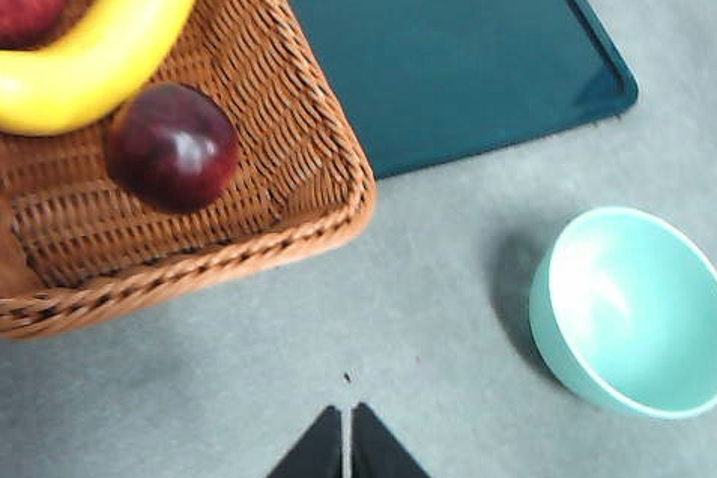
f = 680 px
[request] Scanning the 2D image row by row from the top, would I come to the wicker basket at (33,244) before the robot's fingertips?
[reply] yes
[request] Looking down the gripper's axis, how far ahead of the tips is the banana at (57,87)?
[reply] 21.6 centimetres
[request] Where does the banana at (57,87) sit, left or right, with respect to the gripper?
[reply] left
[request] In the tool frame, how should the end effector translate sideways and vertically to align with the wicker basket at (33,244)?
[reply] 15.3 centimetres to the left, 3.7 centimetres down
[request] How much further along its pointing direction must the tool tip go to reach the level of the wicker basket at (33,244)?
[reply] 20.8 centimetres
